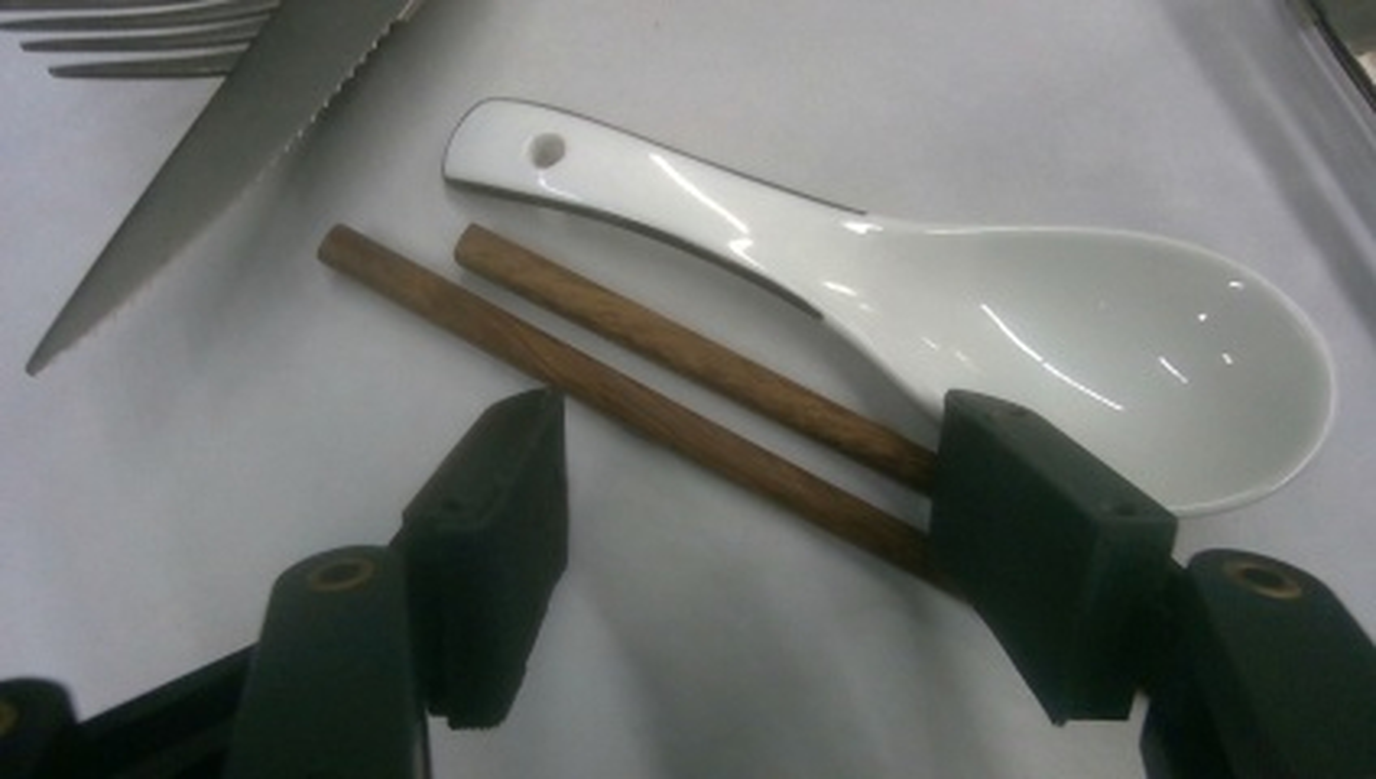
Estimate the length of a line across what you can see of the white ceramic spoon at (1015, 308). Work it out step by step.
Real size ≈ 12.8 cm
Opposite edges: (513, 101), (1323, 436)
Size in pixels = √((1323 − 513)² + (436 − 101)²) = 877 px
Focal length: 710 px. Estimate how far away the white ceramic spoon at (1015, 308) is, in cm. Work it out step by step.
Distance = focal length × real size ÷ size in pixels = 710 × 12.8 ÷ 877 = 10.4 cm
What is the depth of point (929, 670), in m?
0.109
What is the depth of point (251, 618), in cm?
10.8
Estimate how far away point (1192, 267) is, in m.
0.103
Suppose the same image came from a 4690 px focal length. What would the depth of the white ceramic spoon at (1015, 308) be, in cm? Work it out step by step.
Distance = focal length × real size ÷ size in pixels = 4690 × 12.8 ÷ 877 = 68.5 cm
